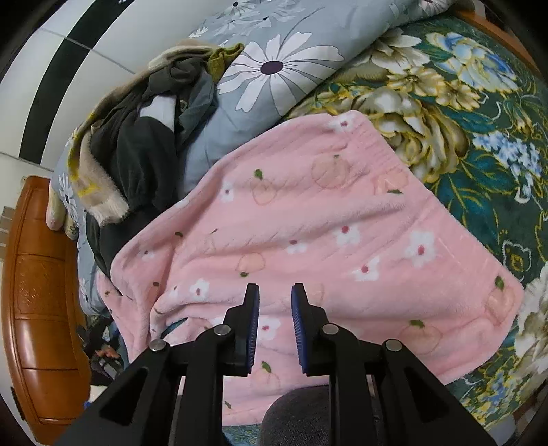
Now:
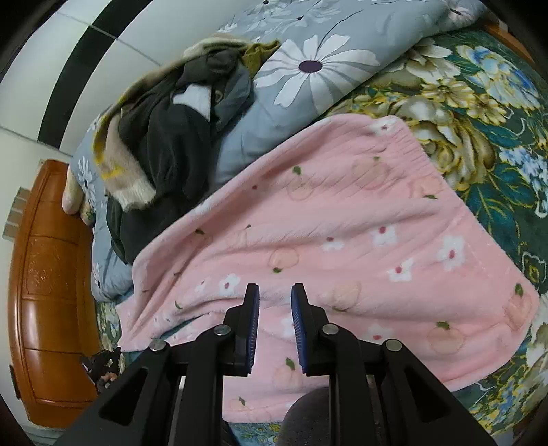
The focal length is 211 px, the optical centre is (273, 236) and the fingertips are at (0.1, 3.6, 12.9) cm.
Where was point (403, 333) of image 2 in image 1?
[373, 334]
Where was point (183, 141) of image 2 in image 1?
[149, 155]
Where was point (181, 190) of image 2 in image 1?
[151, 203]
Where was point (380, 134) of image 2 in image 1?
[340, 131]
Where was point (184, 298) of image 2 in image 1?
[162, 304]
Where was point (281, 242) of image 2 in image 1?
[246, 247]
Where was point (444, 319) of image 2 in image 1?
[417, 317]
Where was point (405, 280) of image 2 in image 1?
[372, 279]
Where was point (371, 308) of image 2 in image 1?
[335, 310]
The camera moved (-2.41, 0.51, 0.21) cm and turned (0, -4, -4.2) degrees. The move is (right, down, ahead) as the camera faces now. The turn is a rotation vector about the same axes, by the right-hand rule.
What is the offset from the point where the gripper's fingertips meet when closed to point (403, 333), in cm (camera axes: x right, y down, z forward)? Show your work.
Same point in image 1: (373, 334)
Lens distortion: too large to triangulate
Depth: about 15.1 cm
Right of the camera: about 12.0 cm
Down from the camera: about 9.0 cm
Offset = (right, down, depth) - fingertips = (12.0, 9.0, 15.1) - (0.1, 3.6, 12.9) = (11.9, 5.4, 2.2) cm
Would closing now pinch that exact spot? no
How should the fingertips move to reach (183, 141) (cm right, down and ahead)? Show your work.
Same point in image 1: (149, 155)
Lens distortion: too large to triangulate
Depth: about 27.0 cm
Right of the camera: about -13.4 cm
Down from the camera: about -14.0 cm
Offset = (right, down, depth) - fingertips = (-13.4, -14.0, 27.0) - (0.1, 3.6, 12.9) = (-13.5, -17.6, 14.1) cm
Would closing now pinch that exact spot? no
